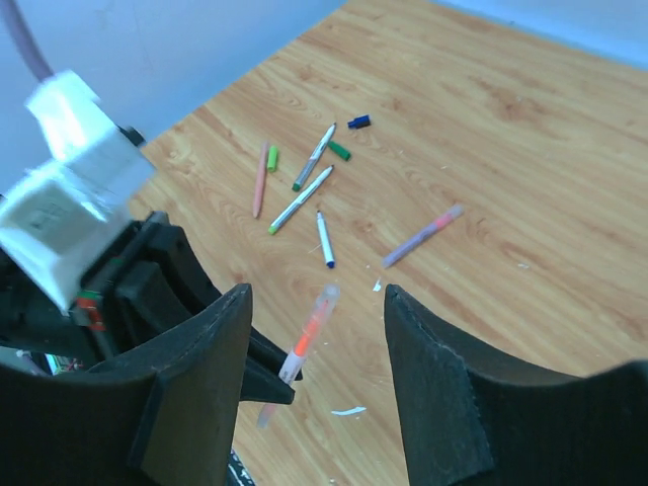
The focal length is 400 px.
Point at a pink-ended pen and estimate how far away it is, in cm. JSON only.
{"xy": [456, 212], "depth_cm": 47.3}
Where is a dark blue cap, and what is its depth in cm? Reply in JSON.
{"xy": [360, 122], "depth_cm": 58.2}
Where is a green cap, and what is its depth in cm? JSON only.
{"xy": [336, 147], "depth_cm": 56.9}
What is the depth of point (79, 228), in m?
0.15
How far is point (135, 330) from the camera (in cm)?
18.7
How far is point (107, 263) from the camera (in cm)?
18.5
